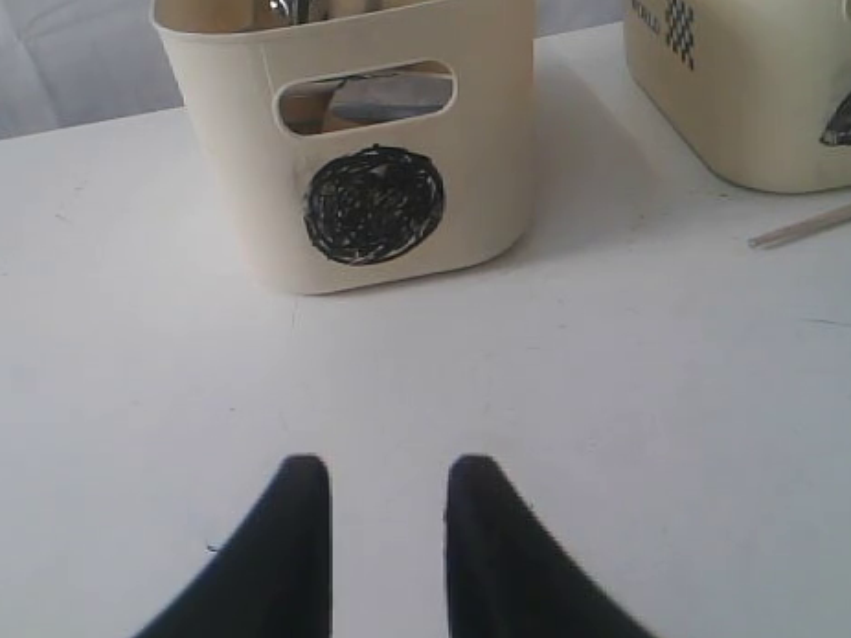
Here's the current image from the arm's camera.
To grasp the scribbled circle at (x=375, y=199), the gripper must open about 69 mm.
